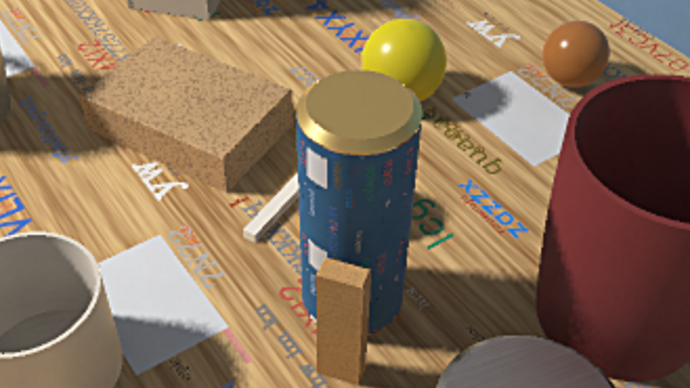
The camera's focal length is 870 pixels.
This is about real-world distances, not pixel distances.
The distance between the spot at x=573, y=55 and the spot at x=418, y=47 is 10.3 cm.
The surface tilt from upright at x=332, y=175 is 0°.
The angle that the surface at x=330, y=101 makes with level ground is 0°.
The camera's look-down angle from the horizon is 45°.
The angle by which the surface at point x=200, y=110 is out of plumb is 90°.
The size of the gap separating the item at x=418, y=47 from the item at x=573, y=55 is 6.7 cm.
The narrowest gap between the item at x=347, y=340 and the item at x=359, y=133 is 1.2 cm.
